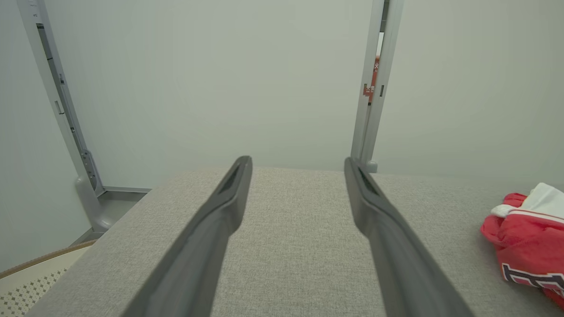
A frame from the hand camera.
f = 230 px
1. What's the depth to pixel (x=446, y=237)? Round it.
12 inches
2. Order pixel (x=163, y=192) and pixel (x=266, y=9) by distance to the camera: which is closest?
Pixel (x=163, y=192)
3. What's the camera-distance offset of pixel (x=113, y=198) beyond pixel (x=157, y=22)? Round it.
11 inches
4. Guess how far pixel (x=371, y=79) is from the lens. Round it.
27 inches
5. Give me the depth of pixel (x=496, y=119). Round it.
27 inches
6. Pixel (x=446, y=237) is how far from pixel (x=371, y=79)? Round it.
20 inches
